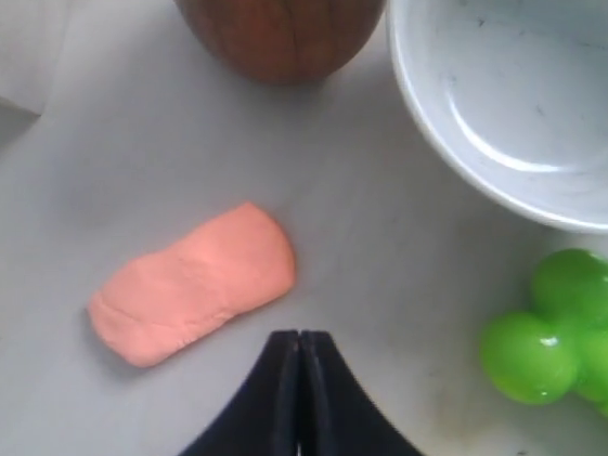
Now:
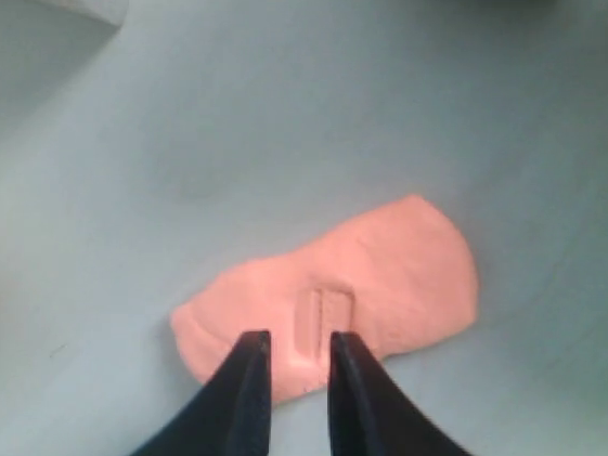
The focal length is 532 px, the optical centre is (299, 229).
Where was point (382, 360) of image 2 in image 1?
[238, 319]
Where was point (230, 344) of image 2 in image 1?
[128, 316]
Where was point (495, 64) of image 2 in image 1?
[291, 118]
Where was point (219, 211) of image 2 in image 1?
[118, 226]
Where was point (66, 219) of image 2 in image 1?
[7, 242]
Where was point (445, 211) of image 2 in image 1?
[271, 213]
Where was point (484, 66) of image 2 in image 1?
[285, 119]
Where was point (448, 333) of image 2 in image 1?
[277, 292]
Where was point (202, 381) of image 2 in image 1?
[110, 348]
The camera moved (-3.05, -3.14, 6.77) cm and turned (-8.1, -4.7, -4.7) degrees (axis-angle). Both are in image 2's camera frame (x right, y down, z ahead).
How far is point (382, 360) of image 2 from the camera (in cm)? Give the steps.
Same point in image 1: (238, 319)
Lens distortion: small
With the camera's turn undone = (238, 319) rotated by (8.1, 4.7, 4.7) degrees = (278, 239)
Parallax in y = 239 − 360 = -121 px
Pixels from centre = 239 − 229 = 10 px
Depth = (focal length × move down − pixels from centre × move ahead) ÷ parallax = (532 × (-3.14) − 10 × 6.77) ÷ (-121) = (-1670.48 − 67.7) ÷ (-121) = -1738.18 ÷ (-121) = 14.4 cm
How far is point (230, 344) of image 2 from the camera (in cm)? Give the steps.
Same point in image 1: (128, 316)
Lens distortion: small
With the camera's turn undone = (128, 316) rotated by (8.1, 4.7, 4.7) degrees = (173, 227)
Parallax in y = 227 − 344 = -117 px
Pixels from centre = 227 − 229 = -2 px
Depth = (focal length × move down − pixels from centre × move ahead) ÷ parallax = (532 × (-3.14) − (-2) × 6.77) ÷ (-117) = (-1670.48 − (-13.54)) ÷ (-117) = -1656.94 ÷ (-117) = 14.2 cm
